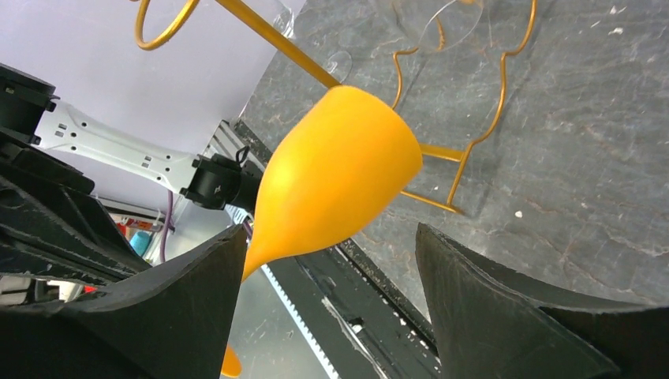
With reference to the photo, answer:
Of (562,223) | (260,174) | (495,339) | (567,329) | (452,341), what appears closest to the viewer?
(567,329)

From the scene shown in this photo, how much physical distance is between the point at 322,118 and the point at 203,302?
0.431 feet

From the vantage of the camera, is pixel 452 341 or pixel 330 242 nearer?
pixel 452 341

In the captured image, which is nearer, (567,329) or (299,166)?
(567,329)

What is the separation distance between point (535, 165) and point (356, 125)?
0.247 m

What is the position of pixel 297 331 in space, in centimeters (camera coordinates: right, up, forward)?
(-5.1, -20.4, 49.3)

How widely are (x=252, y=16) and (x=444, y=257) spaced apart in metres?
0.197

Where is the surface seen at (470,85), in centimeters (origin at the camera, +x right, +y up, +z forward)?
(17.2, 13.1, 42.4)

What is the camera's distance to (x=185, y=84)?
770mm

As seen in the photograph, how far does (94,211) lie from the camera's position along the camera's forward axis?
0.671ft

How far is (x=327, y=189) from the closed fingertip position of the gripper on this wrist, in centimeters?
4.5

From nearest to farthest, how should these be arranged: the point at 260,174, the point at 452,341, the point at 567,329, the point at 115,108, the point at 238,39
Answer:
1. the point at 567,329
2. the point at 452,341
3. the point at 260,174
4. the point at 115,108
5. the point at 238,39

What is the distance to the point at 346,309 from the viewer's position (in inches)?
17.68

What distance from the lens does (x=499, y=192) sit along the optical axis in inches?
14.35

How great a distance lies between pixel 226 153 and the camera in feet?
2.603

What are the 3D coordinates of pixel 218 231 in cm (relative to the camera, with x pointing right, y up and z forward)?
(-24.1, -8.6, 72.0)

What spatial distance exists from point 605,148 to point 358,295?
12.21 inches

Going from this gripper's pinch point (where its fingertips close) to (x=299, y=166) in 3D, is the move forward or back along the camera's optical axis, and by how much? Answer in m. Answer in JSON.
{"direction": "forward", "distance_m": 0.042}

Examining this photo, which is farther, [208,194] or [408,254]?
[208,194]

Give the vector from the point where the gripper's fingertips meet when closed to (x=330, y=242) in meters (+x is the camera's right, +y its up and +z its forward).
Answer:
(0.000, -0.014, 0.057)

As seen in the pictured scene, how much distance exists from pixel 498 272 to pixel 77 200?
225 mm

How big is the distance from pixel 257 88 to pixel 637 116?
0.682 meters

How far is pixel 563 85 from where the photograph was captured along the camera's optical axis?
0.352 metres

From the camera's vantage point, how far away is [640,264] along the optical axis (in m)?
0.275

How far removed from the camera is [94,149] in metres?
0.459

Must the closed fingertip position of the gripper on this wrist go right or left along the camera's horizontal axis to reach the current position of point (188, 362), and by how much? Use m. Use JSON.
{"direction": "left", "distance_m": 0.037}

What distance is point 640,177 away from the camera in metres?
0.290
